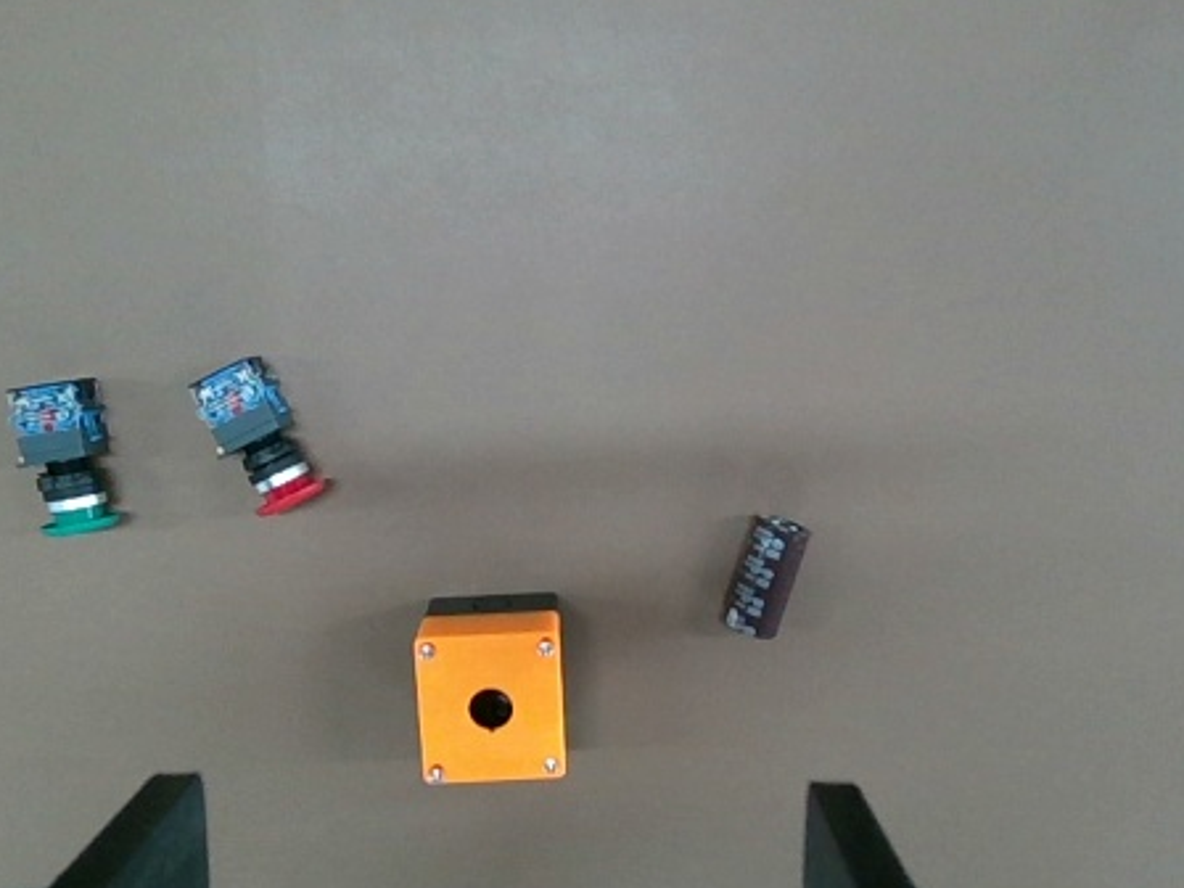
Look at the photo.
By my estimate, the orange box near <484, 654> is 19.9 inches from the camera.
The physical width of the orange box near <484, 654> comes out to 2.8 inches.
